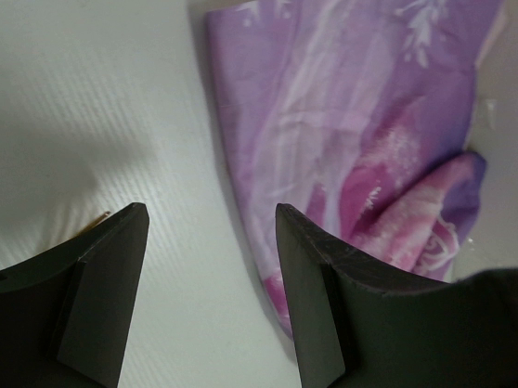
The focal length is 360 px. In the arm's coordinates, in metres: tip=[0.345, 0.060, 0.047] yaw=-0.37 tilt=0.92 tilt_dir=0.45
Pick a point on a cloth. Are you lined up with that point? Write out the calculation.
Cloth: at (343, 71)
Going straight down, the gripper lands at: (157, 187)
Error right in the picture: about 0.157 m
Error up in the picture: about 0.054 m
Picture right, in the arm's axes = (cos(yaw), sin(yaw)) = (cos(-0.37), sin(-0.37)) = (0.932, -0.362)
Picture up, in the arm's axes = (-sin(yaw), cos(yaw)) = (0.362, 0.932)
Move = error right * picture right + error up * picture up = 0.157 * (0.932, -0.362) + 0.054 * (0.362, 0.932) = (0.166, -0.007) m
Goal = tip + move = (0.345, 0.060) + (0.166, -0.007) = (0.511, 0.053) m
Length of the move = sqrt(0.166^2 + (-0.007)^2) = 0.166 m
Lined up (within 0.02 m)? 0.166 >= 0.02, so no
